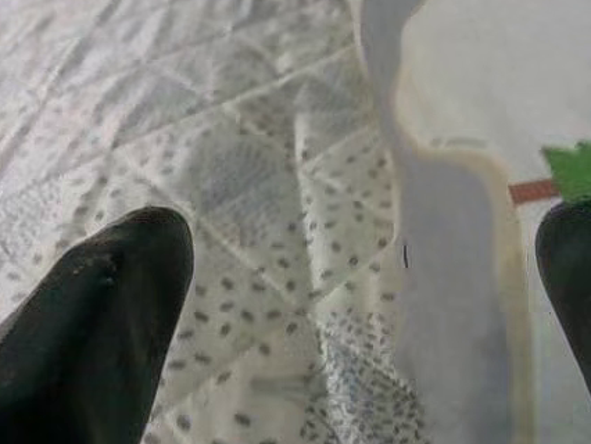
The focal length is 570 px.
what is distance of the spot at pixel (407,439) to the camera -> The depth is 26.9 cm.
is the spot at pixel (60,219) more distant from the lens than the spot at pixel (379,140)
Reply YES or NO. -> NO
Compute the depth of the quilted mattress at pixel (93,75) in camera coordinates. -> Close to 50.0 cm.
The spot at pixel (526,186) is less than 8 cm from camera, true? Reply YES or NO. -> NO
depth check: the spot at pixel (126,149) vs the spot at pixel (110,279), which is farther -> The spot at pixel (126,149) sits farther back.
